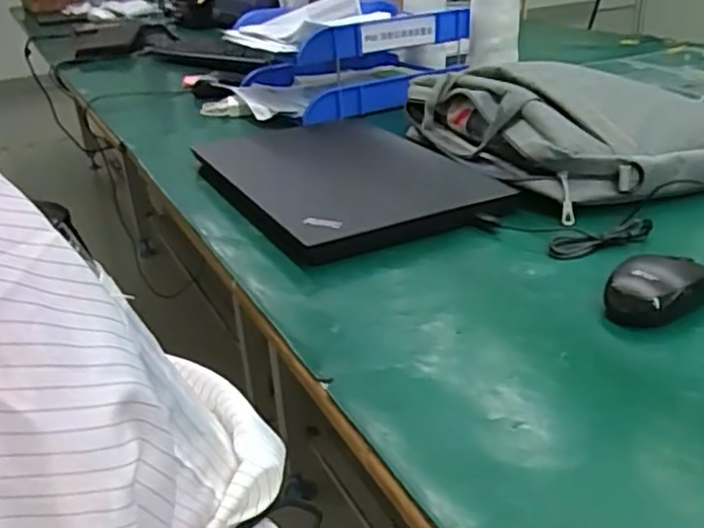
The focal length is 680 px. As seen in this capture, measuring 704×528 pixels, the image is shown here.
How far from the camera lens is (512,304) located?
1.828 feet

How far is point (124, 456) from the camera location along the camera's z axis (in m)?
0.181

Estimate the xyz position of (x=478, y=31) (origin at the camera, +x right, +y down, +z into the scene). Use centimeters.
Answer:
(22.4, -41.0, 118.8)

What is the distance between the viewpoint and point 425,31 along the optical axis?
1.099 m

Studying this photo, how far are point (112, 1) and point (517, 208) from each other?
6.969ft

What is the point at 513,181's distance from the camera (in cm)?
73.1

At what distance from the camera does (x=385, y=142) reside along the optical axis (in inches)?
35.33

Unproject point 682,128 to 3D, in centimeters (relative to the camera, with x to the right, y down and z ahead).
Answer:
(37.9, -15.6, 76.7)

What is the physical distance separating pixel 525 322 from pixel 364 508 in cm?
72.5

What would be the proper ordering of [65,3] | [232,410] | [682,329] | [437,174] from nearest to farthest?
[232,410]
[682,329]
[437,174]
[65,3]

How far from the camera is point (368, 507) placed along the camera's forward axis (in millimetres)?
1138

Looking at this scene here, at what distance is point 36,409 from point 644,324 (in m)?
0.472

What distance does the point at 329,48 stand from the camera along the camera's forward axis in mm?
1072

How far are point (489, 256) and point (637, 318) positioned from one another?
159 mm

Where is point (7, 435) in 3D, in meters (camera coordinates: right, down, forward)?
(-0.083, 0.041, 0.165)

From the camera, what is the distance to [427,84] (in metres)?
0.965

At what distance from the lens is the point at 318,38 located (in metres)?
1.057

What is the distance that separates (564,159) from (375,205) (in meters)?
0.205

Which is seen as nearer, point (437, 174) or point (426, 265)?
point (426, 265)

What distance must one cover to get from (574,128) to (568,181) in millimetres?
72

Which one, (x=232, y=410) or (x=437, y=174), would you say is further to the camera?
(x=437, y=174)

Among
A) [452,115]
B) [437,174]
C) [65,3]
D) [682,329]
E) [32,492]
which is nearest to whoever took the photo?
[32,492]

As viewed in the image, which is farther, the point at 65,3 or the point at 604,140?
the point at 65,3
